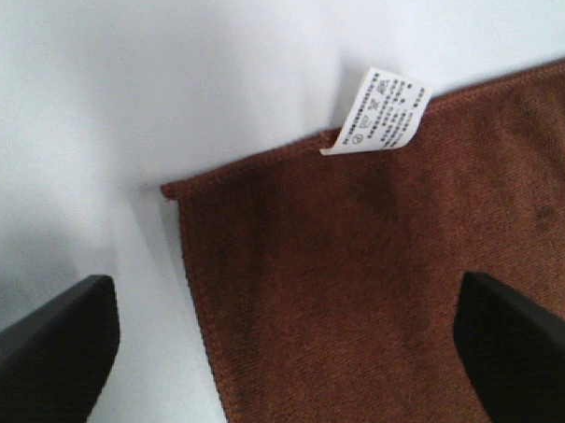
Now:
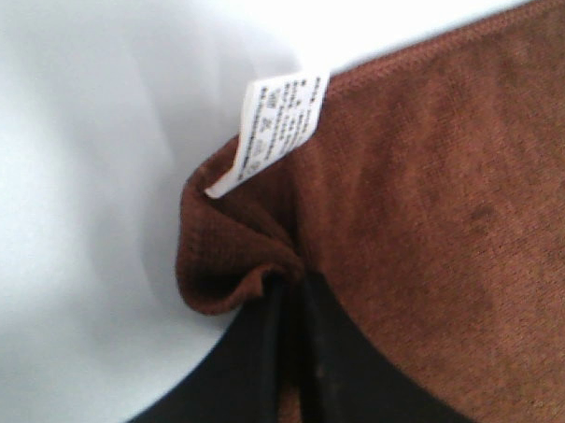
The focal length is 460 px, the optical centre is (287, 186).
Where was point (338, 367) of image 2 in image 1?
on the gripper
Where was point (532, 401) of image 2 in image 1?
hidden
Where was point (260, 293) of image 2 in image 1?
on the gripper
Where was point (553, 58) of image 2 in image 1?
out of view
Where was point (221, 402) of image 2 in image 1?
on the gripper
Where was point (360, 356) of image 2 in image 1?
on the gripper
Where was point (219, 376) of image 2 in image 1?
on the gripper
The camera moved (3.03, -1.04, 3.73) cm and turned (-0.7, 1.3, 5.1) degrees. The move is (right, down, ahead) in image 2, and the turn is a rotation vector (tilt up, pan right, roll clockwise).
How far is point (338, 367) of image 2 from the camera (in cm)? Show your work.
Match in image 1: it moves with the camera, so can't triangulate
Depth ≈ 7.5 cm
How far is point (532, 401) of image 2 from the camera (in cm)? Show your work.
Match in image 1: hidden, so can't triangulate
Depth ≈ 15.5 cm
